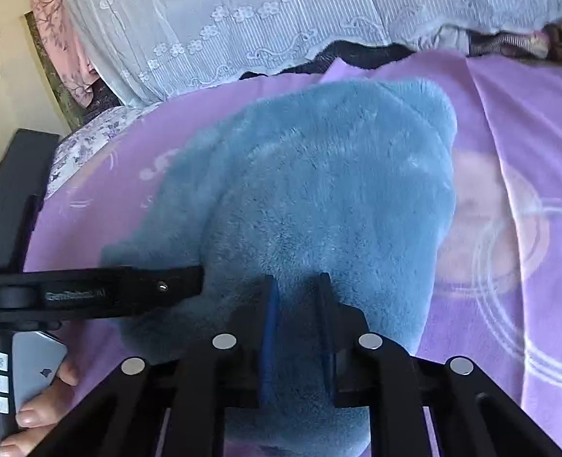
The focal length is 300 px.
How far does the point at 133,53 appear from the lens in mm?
687

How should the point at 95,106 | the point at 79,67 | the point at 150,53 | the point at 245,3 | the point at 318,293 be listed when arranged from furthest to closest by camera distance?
the point at 95,106, the point at 79,67, the point at 150,53, the point at 245,3, the point at 318,293

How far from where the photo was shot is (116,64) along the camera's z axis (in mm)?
750

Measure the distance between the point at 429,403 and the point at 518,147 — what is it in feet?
0.86

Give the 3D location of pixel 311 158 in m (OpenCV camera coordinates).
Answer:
(0.015, -0.035, 0.149)

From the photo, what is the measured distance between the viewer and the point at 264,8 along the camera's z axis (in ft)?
1.63

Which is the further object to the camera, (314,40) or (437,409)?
(314,40)

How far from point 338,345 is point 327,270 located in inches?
1.64

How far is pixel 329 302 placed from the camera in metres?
0.10

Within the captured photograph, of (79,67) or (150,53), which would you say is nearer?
(150,53)

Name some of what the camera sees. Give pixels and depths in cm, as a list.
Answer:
- blue fleece garment (310, 210): 13.0 cm

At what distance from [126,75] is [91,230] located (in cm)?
72.9

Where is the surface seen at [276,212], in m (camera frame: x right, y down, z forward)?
(-0.002, -0.007, 0.134)

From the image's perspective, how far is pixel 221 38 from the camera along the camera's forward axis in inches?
22.99

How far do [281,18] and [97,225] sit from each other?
0.51 m

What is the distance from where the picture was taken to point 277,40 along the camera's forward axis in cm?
54.3

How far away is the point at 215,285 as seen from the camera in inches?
5.08

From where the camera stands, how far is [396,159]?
0.14 metres
